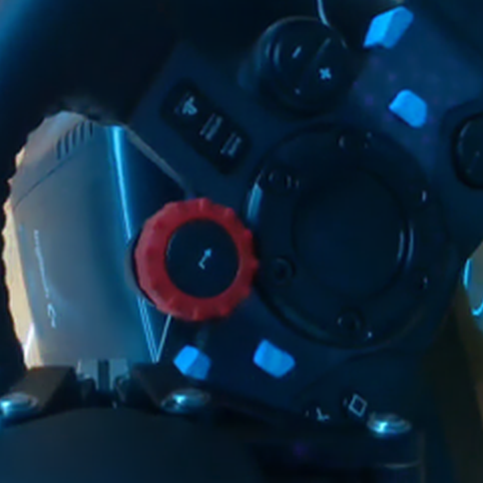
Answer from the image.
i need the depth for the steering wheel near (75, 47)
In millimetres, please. I'd estimate 250 mm.
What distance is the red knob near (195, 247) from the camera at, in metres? The camera is 0.260 m from the red knob near (195, 247).
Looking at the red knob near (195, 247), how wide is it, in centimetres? I'd say 3.5 cm.
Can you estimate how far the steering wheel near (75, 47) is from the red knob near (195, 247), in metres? Approximately 0.067 m.
